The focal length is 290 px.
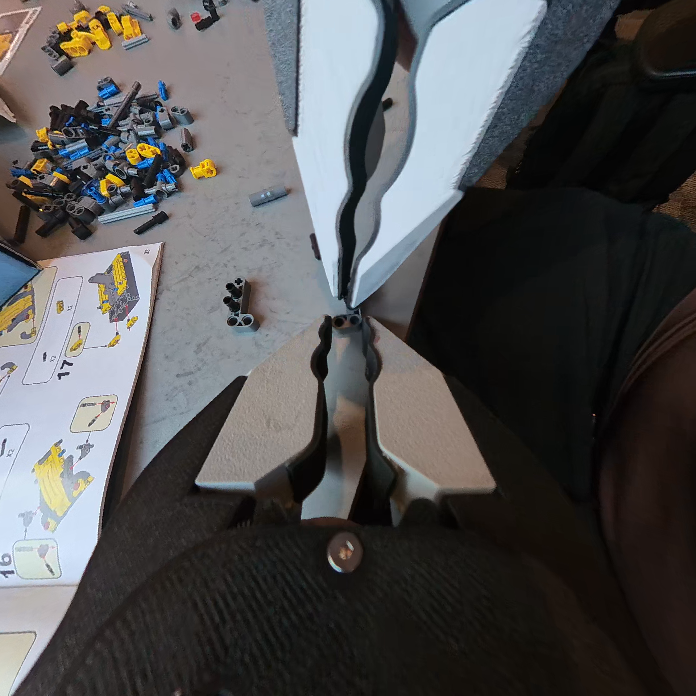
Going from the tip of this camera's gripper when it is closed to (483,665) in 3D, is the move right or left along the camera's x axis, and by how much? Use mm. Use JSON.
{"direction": "right", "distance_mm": 18}

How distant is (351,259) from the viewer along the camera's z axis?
12.9 centimetres

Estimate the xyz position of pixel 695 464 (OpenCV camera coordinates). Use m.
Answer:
(0.185, 0.062, 0.155)

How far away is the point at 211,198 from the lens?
7.77 inches

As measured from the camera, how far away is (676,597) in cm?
15.3

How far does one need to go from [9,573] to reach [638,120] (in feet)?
3.044

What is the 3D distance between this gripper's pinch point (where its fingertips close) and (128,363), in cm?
12.3

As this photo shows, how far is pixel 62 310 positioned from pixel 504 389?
1.002 feet

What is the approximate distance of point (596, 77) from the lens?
0.524 meters

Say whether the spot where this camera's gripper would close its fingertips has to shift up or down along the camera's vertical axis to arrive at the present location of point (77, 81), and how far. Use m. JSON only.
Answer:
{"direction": "up", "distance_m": 0.225}

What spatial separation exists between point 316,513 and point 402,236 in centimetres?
12.1

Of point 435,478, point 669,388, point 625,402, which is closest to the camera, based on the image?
point 435,478

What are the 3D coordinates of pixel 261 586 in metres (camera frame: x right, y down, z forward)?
(-0.014, 0.037, 0.046)

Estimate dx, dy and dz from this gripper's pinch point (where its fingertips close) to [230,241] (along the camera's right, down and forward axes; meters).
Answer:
(-0.074, -0.052, 0.031)

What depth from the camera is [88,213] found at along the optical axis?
200 mm

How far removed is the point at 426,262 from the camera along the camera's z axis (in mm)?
162

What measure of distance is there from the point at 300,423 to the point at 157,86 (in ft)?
1.074

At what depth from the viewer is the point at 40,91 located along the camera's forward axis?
0.265 metres

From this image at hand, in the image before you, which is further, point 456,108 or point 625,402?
point 625,402

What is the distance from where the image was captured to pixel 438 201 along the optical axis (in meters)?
0.096

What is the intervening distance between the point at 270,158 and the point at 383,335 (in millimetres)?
167

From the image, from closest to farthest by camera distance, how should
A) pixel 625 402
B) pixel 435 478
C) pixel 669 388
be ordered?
pixel 435 478
pixel 669 388
pixel 625 402

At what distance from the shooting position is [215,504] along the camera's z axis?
60 millimetres

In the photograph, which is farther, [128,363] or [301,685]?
[128,363]

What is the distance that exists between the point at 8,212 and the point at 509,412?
40.7 cm

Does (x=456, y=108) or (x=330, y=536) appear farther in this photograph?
(x=456, y=108)

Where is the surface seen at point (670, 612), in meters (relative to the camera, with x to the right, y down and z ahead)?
(0.172, 0.141, 0.156)
